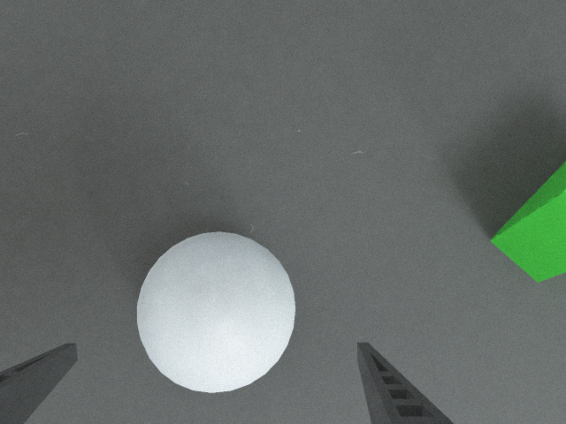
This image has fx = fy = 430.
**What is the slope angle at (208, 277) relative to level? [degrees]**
approximately 10°

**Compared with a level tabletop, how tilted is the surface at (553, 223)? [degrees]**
approximately 90°

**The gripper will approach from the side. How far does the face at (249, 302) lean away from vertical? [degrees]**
approximately 62°

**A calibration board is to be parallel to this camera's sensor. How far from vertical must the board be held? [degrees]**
approximately 69°

